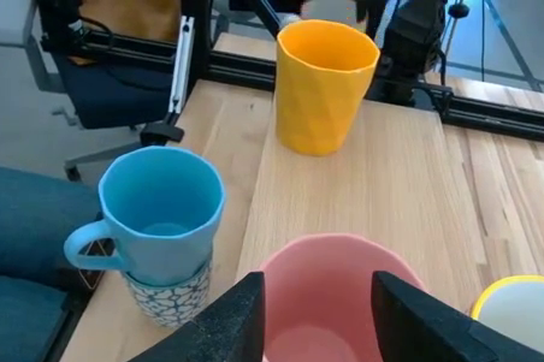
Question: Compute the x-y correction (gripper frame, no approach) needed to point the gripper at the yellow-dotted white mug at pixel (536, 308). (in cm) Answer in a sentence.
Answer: The sideways and vertical offset from the gripper's axis to the yellow-dotted white mug at pixel (536, 308) is 11.5 centimeters right and 5.2 centimeters down.

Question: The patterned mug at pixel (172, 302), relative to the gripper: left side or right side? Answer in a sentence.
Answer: To bring the tool in line with the patterned mug at pixel (172, 302), nudge it left.

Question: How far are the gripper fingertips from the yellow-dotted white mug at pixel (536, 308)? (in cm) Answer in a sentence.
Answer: The yellow-dotted white mug at pixel (536, 308) lies roughly 14.3 centimeters from the fingertips.

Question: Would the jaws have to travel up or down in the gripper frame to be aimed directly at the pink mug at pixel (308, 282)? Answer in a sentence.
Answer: For pointing at the pink mug at pixel (308, 282), the required vertical shift in the end effector's frame is down.

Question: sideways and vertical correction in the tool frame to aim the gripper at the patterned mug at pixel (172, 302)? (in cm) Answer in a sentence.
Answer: The in-plane displacement from the gripper axis to the patterned mug at pixel (172, 302) amounts to 10.9 centimeters left and 13.4 centimeters down.

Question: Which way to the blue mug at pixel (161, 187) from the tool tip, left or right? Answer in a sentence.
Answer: To grasp the blue mug at pixel (161, 187), the jaws have to slide left.

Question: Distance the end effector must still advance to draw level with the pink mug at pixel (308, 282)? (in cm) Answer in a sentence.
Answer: The forward offset of the pink mug at pixel (308, 282) from the gripper's fingertips along the gripper's pointing direction is 10.0 centimeters.

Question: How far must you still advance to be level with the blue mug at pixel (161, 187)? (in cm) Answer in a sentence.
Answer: Measured along the approach axis, the fingertips are short of the blue mug at pixel (161, 187) by 21.9 centimeters.

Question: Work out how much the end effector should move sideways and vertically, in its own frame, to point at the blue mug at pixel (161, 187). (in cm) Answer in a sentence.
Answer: To center the blue mug at pixel (161, 187) on the tool axis, the gripper moves 11.2 centimeters left and 3.2 centimeters down.

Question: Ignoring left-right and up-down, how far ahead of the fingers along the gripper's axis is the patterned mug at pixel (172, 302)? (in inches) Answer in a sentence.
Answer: The approach depth from the fingertips to the patterned mug at pixel (172, 302) is about 8.0 inches.

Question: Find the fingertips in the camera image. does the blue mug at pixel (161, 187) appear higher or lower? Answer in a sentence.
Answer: The blue mug at pixel (161, 187) is higher in the camera image.

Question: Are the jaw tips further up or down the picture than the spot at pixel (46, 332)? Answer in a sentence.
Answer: The jaw tips are further up in the picture.

